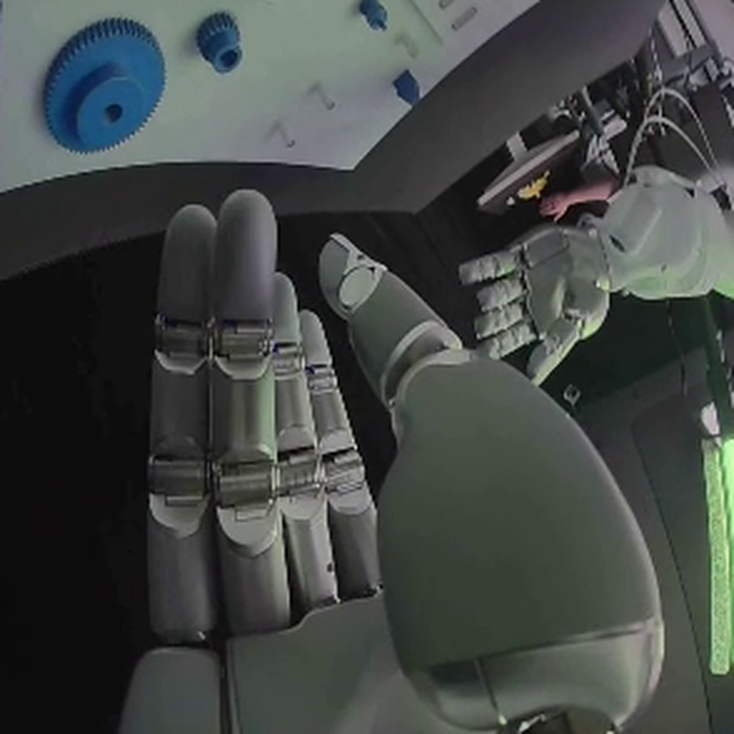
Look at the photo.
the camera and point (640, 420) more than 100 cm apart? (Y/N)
Y.
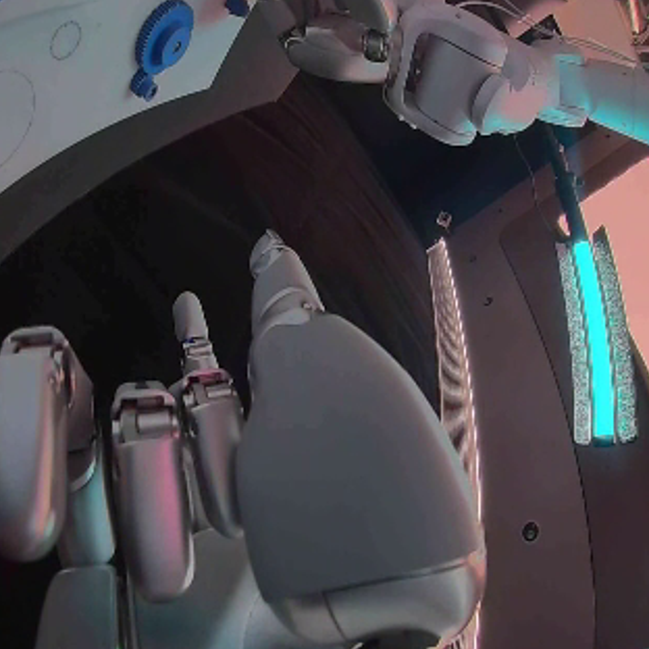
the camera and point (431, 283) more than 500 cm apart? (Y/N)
N.
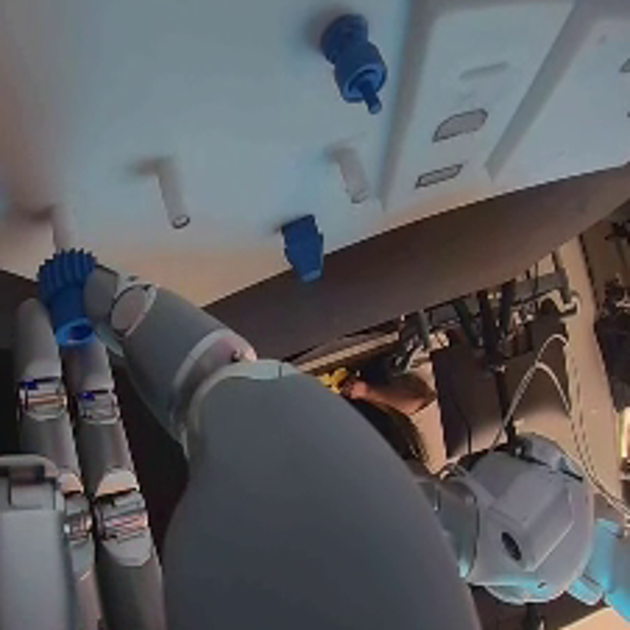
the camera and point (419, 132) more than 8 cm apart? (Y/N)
Y.
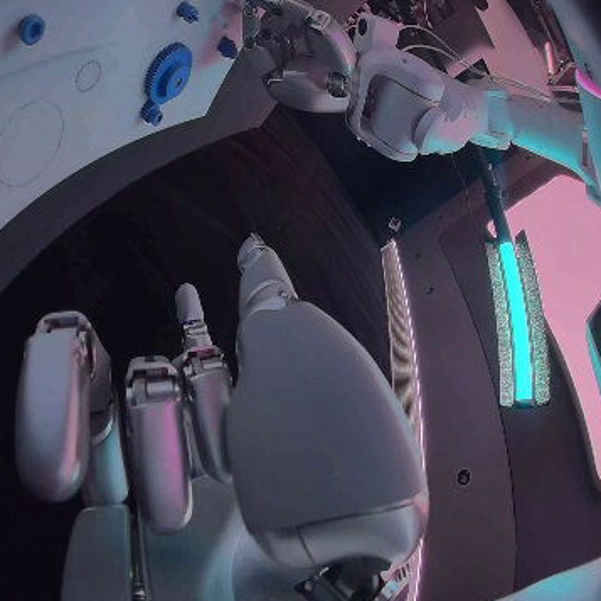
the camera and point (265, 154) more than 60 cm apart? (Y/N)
Y.
